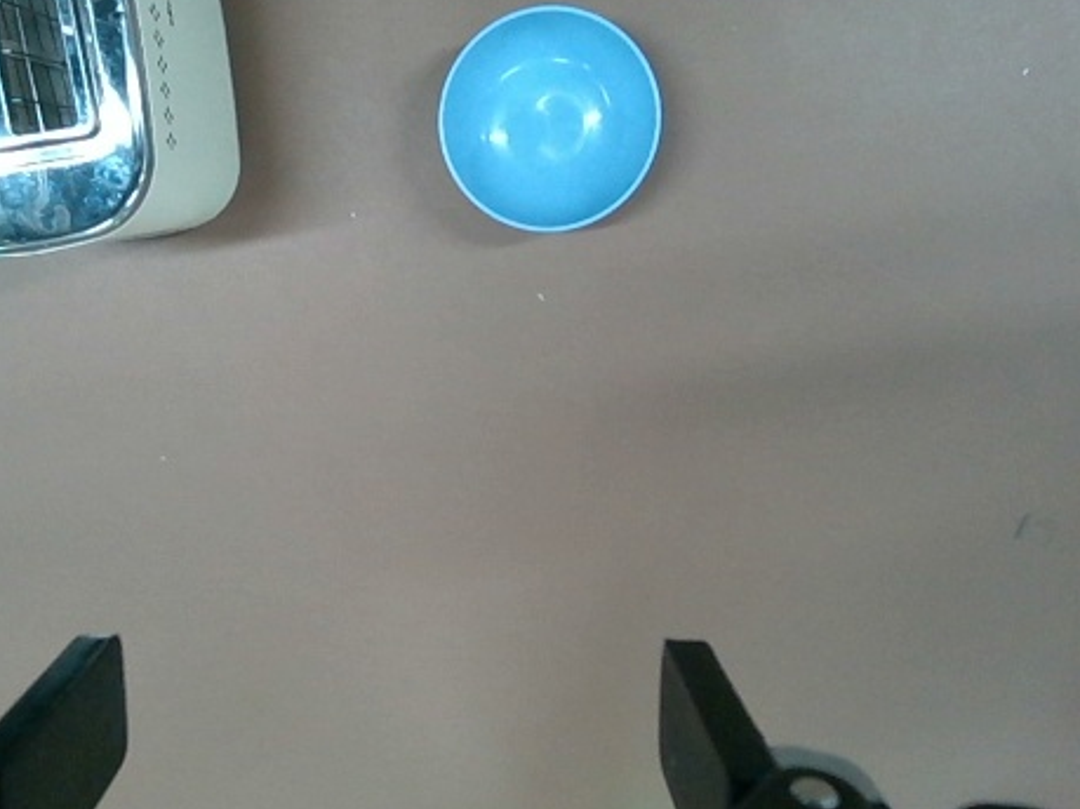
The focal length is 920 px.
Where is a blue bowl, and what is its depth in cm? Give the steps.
Pixel: (549, 116)
Edges: (549, 5), (549, 231)
Size in pixels = 231 - 5 = 226 px
Real size: about 14.0 cm
Depth = focal length * real size / size in pixels = 920 * 14.0 / 226 = 57.0 cm
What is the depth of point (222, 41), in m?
0.580
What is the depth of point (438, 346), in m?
0.639
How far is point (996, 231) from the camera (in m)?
0.598
